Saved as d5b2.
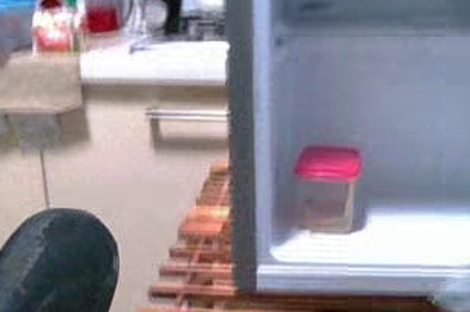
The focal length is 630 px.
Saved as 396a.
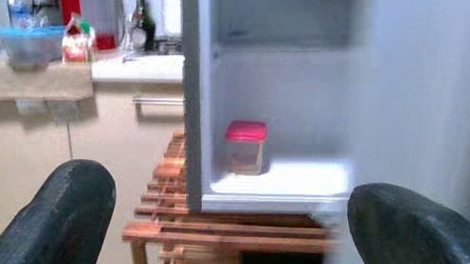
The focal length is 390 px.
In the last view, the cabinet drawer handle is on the left.
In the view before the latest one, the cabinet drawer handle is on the left.
